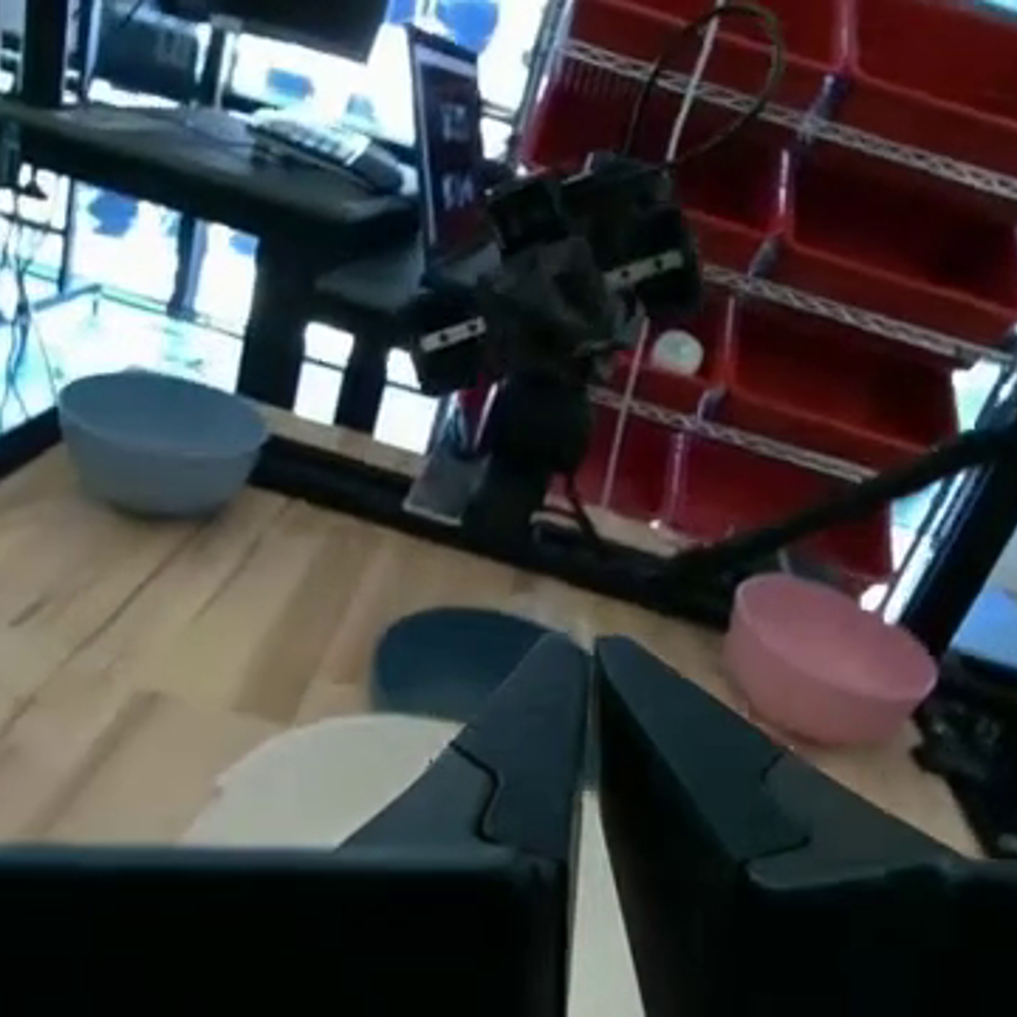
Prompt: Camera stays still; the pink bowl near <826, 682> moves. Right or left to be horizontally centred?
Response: left

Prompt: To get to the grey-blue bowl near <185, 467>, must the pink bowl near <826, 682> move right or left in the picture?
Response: left

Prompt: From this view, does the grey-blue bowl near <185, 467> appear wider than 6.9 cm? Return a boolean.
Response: true

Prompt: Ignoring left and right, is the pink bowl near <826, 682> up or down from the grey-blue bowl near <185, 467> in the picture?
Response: down

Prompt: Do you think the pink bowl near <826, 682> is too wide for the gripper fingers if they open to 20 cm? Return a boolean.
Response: false

